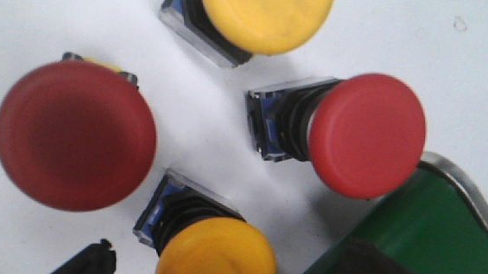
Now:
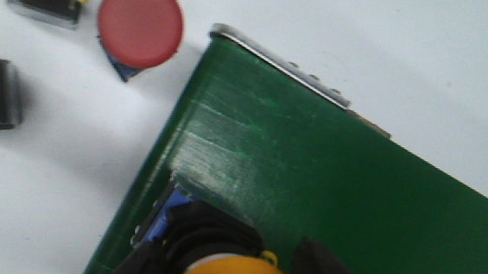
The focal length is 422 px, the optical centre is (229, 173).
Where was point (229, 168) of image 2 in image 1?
out of view
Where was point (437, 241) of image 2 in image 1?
out of view
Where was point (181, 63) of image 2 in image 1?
hidden
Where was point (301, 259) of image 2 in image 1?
on the gripper
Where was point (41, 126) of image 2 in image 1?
hidden
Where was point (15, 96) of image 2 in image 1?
hidden
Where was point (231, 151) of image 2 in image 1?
out of view
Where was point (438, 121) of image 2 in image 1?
out of view
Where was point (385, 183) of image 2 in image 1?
out of view
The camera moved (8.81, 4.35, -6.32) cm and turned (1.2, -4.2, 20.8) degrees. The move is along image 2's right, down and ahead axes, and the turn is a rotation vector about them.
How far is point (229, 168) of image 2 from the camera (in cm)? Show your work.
In image 1: out of view, so can't triangulate
Depth ≈ 21.2 cm
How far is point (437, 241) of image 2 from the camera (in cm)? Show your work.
In image 1: out of view, so can't triangulate
Depth ≈ 24.7 cm
